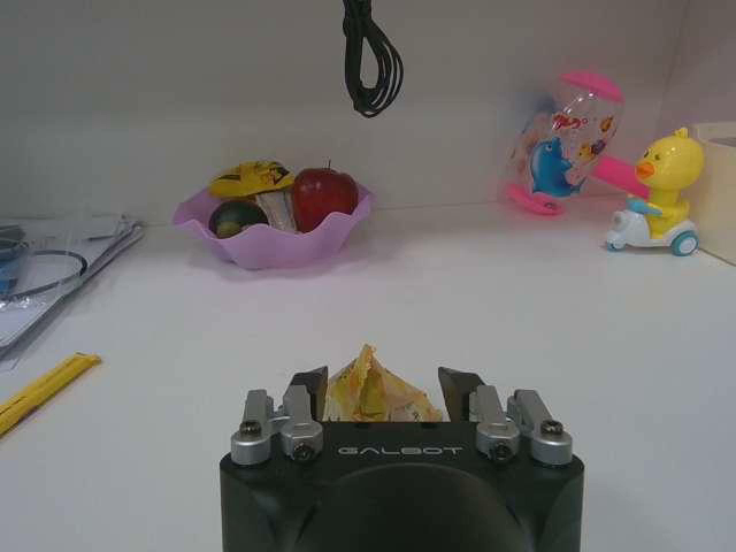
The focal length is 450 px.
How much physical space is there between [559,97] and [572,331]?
36.4cm

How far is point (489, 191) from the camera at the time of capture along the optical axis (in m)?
0.642

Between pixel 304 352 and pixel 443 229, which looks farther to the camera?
pixel 443 229

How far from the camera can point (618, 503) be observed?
0.216 metres

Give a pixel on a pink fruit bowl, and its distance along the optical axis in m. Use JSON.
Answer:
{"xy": [274, 230], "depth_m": 0.409}

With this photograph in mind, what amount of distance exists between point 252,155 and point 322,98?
0.116 m

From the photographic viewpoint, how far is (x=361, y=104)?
1.203ft

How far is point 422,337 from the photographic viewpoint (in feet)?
1.144

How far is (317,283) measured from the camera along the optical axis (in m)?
0.435

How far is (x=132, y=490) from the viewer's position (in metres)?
0.230

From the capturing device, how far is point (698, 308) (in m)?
0.373

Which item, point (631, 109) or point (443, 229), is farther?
point (631, 109)

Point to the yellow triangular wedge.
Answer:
[368,390]

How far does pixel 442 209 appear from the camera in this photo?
0.622 meters

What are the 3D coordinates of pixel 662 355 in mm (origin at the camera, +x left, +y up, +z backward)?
(-215, -55, -319)

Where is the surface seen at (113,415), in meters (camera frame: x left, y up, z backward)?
(0.156, -0.085, -0.279)

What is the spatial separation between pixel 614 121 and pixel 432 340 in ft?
1.247

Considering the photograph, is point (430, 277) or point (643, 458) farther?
point (430, 277)

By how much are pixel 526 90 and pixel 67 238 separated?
0.588 meters
